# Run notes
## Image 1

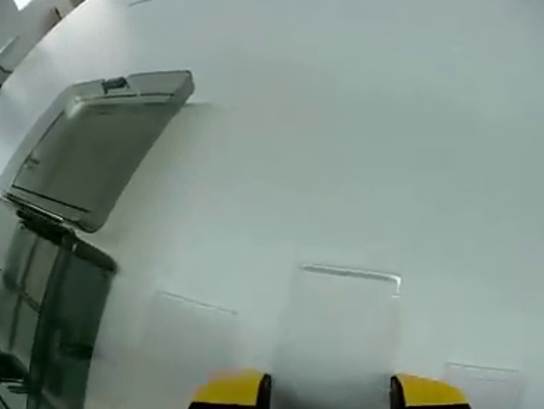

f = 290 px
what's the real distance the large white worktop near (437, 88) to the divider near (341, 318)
17.4 centimeters.

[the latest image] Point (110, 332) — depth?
13.7 centimeters.

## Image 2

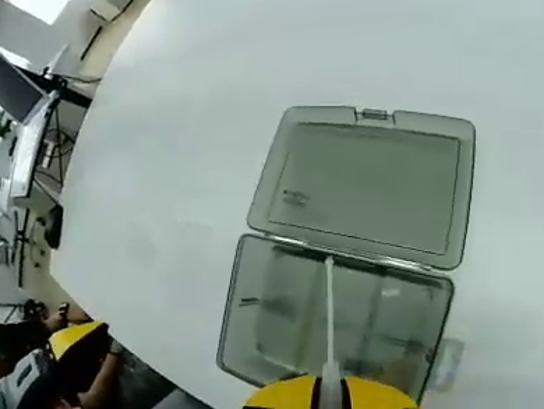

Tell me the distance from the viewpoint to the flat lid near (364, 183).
21.9 centimeters.

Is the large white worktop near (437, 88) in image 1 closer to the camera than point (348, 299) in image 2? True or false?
True.

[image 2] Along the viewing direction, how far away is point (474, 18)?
22.3 centimeters.

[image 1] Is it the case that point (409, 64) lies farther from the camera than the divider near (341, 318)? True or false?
True.

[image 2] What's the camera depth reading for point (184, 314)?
30.6 centimeters.

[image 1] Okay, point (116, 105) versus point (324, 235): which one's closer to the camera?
Point (324, 235).

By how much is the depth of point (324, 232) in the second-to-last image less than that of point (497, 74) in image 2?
5.9 centimeters.

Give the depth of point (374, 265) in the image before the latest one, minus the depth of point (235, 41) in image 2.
-25.4 centimeters.

